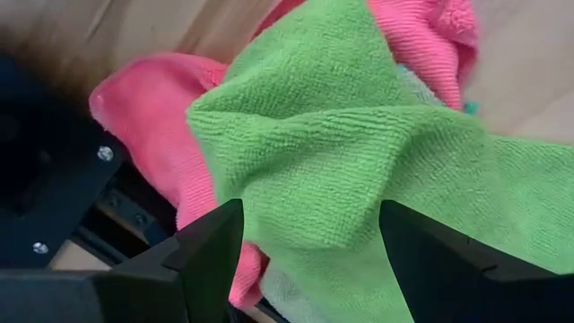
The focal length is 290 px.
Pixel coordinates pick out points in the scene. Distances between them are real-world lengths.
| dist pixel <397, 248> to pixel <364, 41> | 84 mm |
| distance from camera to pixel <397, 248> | 93 mm |
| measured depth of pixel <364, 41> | 121 mm |
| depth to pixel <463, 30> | 138 mm |
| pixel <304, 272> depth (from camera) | 138 mm |
